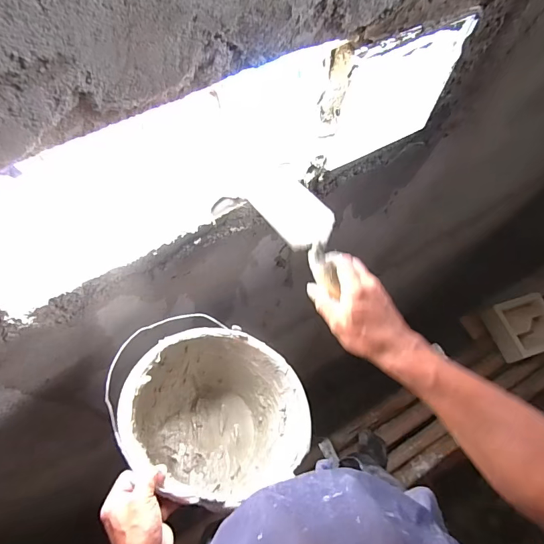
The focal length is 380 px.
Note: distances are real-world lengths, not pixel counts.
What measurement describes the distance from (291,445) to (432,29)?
0.601 m

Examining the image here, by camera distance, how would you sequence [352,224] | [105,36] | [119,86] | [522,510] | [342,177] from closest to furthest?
[105,36], [119,86], [522,510], [342,177], [352,224]

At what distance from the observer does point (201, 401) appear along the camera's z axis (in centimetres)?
73.5

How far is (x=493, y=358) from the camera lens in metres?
1.373

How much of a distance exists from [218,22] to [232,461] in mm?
674

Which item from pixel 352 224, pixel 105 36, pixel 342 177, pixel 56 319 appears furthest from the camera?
pixel 352 224

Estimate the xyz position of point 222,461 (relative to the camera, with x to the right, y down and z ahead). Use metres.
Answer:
(-0.090, 0.340, 0.693)

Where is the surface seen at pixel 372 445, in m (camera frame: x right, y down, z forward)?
(0.314, 0.543, 1.220)

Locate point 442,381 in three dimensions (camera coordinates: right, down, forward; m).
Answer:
(0.176, 0.113, 0.400)

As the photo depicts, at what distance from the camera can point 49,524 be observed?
3.675 ft

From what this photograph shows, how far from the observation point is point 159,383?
66.4 cm

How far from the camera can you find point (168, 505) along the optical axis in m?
0.500

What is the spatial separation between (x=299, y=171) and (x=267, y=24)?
10.36 inches

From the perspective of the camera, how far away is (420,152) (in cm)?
65.8

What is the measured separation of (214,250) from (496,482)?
0.432m

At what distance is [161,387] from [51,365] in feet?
0.594

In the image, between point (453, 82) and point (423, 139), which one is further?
point (423, 139)

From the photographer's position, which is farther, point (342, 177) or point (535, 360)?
point (535, 360)

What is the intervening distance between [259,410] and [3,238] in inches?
19.64

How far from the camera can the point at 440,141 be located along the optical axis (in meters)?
0.659

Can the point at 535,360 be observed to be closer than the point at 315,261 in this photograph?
No

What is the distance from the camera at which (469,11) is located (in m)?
0.431

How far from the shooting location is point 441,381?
40.0 centimetres
